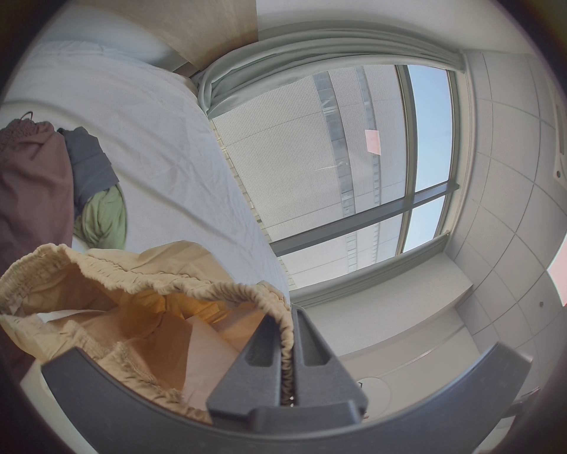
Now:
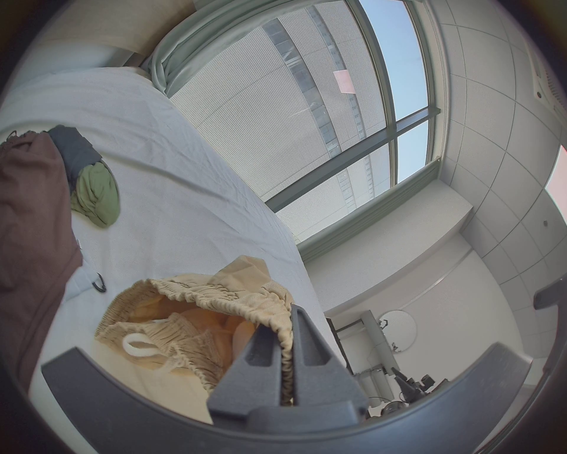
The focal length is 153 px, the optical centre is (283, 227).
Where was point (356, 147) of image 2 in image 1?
[371, 211]
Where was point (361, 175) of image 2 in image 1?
[369, 238]
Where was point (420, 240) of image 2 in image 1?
[414, 312]
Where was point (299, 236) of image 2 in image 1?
[294, 284]
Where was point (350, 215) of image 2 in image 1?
[349, 275]
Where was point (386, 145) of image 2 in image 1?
[400, 215]
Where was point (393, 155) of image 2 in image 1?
[404, 225]
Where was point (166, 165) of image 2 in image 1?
[185, 198]
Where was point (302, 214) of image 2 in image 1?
[303, 263]
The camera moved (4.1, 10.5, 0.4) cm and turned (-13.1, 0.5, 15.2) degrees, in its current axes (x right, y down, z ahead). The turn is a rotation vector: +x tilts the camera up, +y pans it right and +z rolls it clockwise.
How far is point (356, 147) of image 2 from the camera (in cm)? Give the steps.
Match in image 1: (371, 211)
Lens distortion: too large to triangulate
Depth by eye ≈ 141.1 cm
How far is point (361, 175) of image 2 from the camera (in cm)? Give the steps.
Match in image 1: (369, 238)
Lens distortion: too large to triangulate
Depth by eye ≈ 164.4 cm
